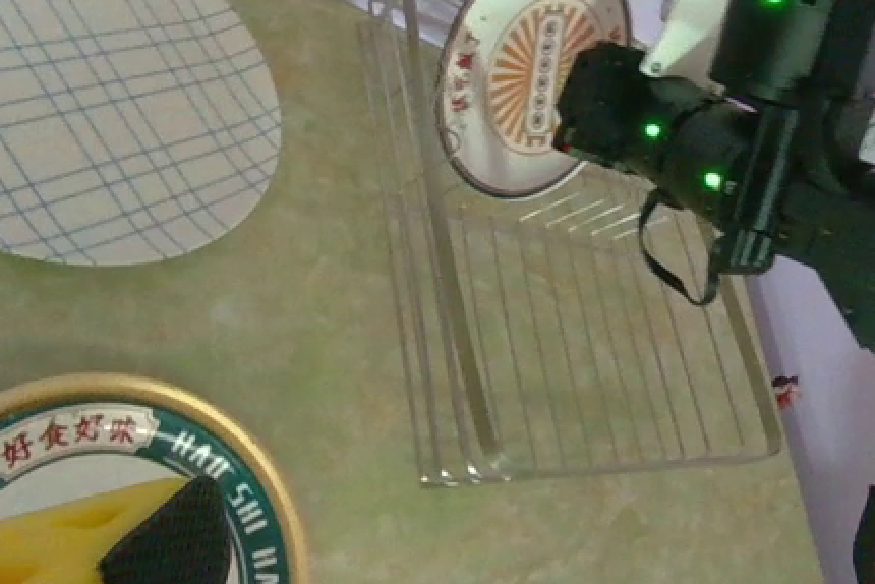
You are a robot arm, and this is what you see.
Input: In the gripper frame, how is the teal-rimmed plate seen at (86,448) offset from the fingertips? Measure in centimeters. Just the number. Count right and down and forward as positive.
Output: (-21.6, 20.4, 20.2)
